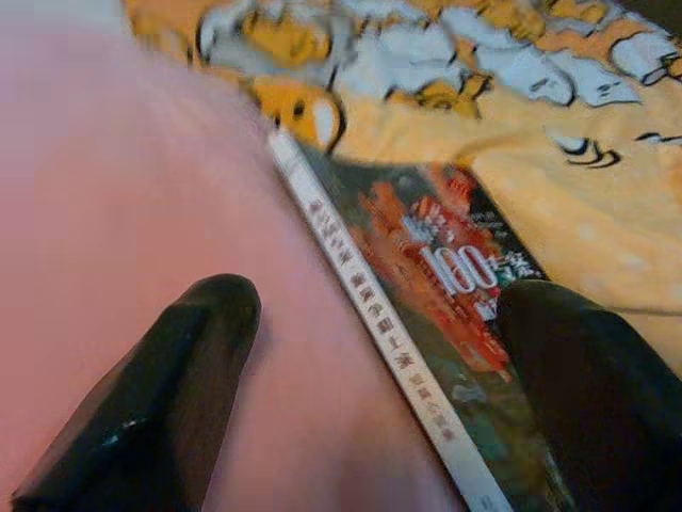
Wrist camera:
For this image, determine the depth of the point at (x=566, y=18). [cm]
64.3 centimetres.
Distance from camera: which is greater, the point at (x=234, y=376) or the point at (x=181, y=325)?
The point at (x=234, y=376).
ok so the point at (x=466, y=486) and the point at (x=176, y=315), which one is further away from the camera in this shot
The point at (x=466, y=486).
